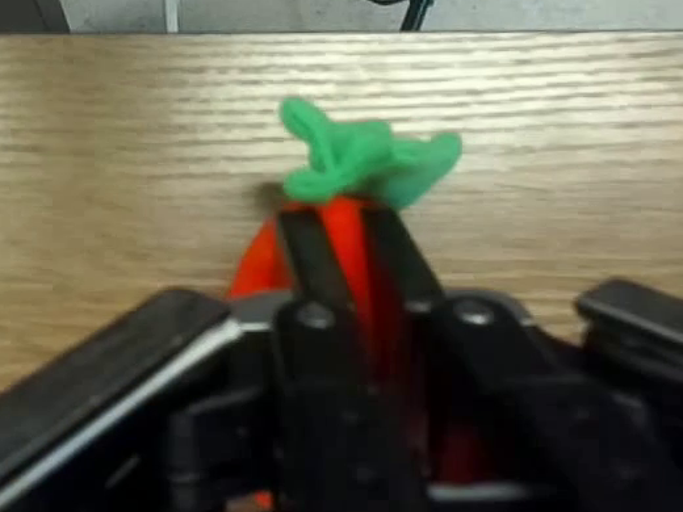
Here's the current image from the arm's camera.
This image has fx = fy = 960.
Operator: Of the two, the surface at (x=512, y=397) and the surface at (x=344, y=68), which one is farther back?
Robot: The surface at (x=344, y=68)
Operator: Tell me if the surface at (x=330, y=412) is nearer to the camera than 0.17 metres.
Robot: Yes
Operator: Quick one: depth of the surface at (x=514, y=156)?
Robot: Around 0.222 metres
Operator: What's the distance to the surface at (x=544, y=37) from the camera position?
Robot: Around 0.226 metres
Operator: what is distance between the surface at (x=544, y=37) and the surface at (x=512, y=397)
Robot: Around 0.131 metres
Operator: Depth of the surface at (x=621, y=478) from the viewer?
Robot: Around 0.099 metres
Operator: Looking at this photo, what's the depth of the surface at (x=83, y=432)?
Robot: Around 0.103 metres
